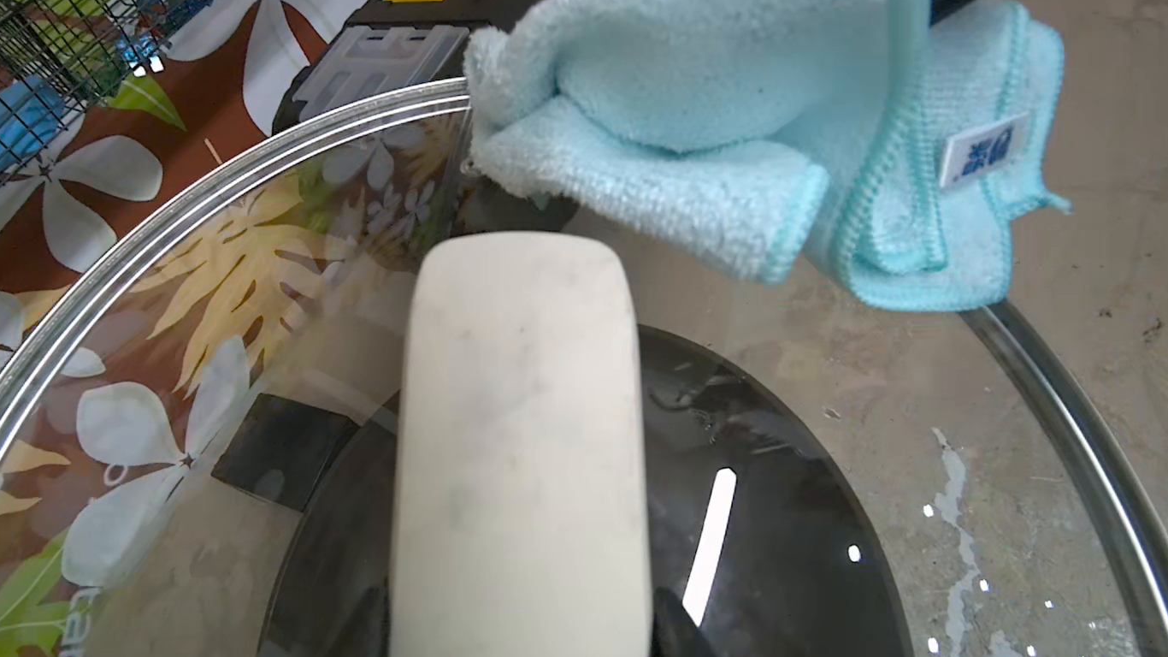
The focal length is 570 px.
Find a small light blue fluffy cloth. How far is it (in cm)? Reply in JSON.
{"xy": [733, 89], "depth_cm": 12.0}
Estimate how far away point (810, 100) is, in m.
0.119
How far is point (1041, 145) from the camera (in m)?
0.152
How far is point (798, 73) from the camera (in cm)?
11.4
